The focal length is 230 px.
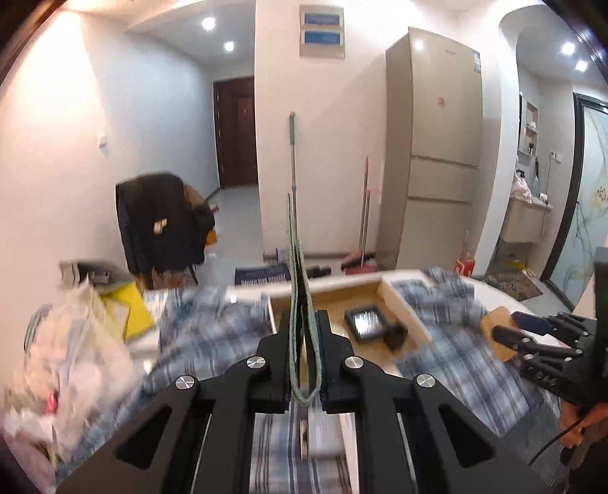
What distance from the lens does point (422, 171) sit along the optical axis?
3.769 feet

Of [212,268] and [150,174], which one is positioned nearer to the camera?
[150,174]

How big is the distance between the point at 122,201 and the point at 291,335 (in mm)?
1514

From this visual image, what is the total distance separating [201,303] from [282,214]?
139.4 centimetres

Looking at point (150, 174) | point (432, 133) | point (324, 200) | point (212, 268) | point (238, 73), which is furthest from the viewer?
point (238, 73)

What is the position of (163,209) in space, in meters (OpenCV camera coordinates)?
(-0.848, -0.288, 1.215)

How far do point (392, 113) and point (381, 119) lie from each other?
15.5 cm

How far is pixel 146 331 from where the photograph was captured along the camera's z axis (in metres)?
0.355

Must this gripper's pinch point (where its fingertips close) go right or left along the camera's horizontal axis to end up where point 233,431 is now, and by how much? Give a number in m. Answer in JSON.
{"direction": "left", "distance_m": 0.017}

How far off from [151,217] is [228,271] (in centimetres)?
81.0

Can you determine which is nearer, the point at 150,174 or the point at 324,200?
the point at 150,174

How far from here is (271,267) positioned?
1877mm

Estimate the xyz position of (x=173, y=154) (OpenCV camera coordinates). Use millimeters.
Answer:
(-1617, -1268, 2372)

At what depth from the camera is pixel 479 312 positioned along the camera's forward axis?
35.2 centimetres

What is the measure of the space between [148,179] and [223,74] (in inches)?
136.45

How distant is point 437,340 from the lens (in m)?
0.367

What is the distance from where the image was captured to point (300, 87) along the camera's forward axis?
1307 mm

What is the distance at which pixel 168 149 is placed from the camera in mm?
2231

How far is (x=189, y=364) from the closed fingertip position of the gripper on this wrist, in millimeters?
273

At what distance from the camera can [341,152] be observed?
5.060 ft

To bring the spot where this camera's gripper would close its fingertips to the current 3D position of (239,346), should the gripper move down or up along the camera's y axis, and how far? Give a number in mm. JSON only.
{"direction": "down", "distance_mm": 115}

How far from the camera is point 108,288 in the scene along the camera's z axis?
39.6 cm

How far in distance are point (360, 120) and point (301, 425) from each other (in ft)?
5.630

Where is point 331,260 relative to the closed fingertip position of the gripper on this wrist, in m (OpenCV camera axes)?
(0.233, -0.006, 1.825)

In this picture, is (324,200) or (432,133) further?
(324,200)

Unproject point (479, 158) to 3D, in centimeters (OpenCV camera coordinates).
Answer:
(110.8, -62.0, 106.3)

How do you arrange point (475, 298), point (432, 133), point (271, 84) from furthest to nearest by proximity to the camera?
point (271, 84) → point (432, 133) → point (475, 298)
